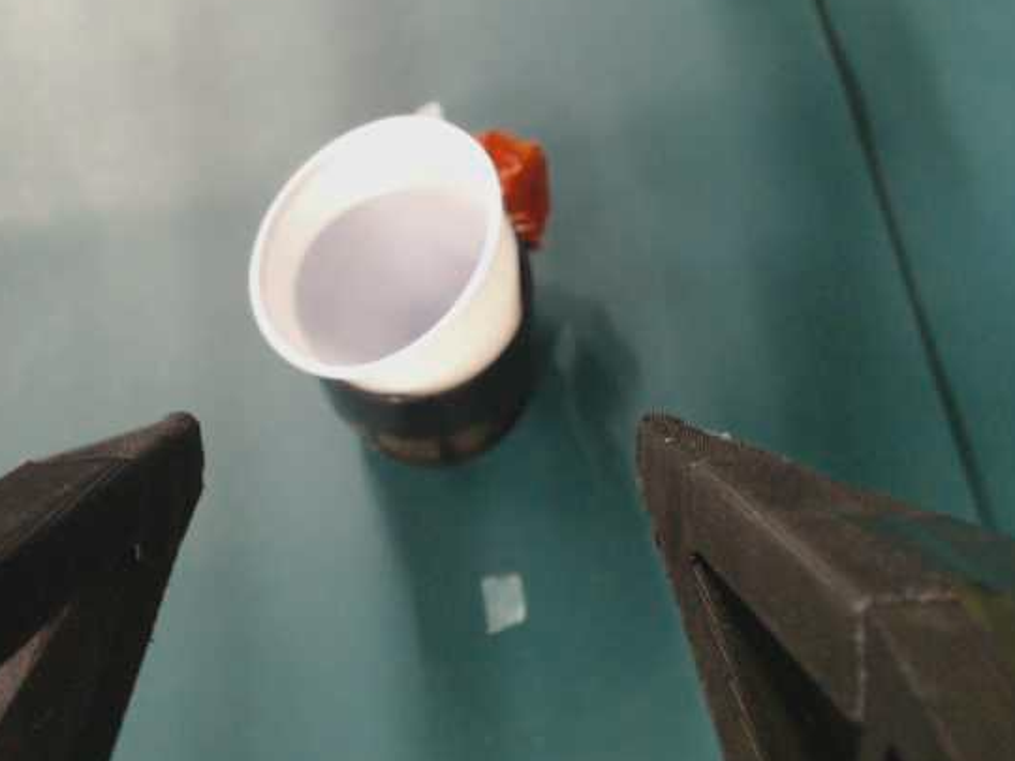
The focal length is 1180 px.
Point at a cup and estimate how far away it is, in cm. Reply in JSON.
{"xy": [388, 277], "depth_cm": 36.9}
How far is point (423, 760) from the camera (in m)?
0.354
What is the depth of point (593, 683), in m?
0.357
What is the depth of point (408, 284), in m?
0.374
